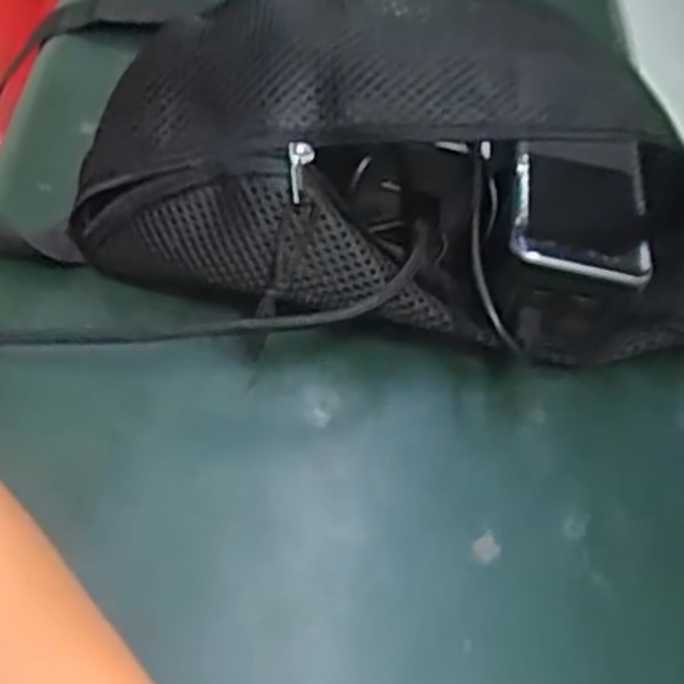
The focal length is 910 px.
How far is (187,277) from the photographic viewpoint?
1.169ft

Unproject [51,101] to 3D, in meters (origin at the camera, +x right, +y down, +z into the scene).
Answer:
(-0.168, -0.139, 0.528)

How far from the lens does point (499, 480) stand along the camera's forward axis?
0.333 meters

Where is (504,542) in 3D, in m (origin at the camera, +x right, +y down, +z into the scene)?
(0.056, 0.069, 0.316)

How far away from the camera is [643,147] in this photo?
0.352 meters

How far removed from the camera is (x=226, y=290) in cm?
35.4

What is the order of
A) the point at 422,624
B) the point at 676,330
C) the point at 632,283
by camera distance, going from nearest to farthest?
the point at 422,624, the point at 632,283, the point at 676,330

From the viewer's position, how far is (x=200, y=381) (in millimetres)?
352

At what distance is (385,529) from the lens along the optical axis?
314mm

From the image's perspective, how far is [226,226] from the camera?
341mm

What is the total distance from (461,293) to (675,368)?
0.087 metres

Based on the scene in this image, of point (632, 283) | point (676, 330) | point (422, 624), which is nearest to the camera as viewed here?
point (422, 624)

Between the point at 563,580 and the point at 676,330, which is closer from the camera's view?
the point at 563,580

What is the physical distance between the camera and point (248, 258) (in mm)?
342

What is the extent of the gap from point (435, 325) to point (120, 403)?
12.3 cm

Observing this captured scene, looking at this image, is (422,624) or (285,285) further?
(285,285)

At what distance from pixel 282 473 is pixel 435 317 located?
0.268 ft

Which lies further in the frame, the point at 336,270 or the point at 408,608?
the point at 336,270

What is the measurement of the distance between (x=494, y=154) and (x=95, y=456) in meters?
0.192

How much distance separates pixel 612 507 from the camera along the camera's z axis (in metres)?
0.332

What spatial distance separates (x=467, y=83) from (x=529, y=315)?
0.088 m

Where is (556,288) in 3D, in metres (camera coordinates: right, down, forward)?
(0.078, -0.019, 0.337)

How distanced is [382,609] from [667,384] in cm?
14.6
